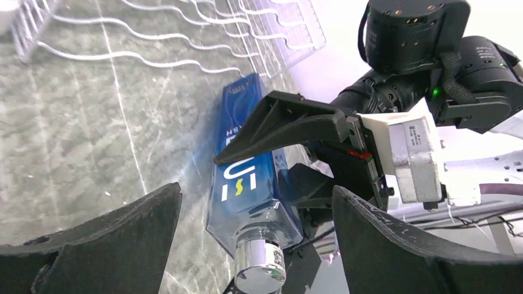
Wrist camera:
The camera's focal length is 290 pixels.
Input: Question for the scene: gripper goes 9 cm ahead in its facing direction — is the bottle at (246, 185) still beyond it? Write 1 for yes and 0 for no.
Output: 0
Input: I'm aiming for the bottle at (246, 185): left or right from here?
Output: Left
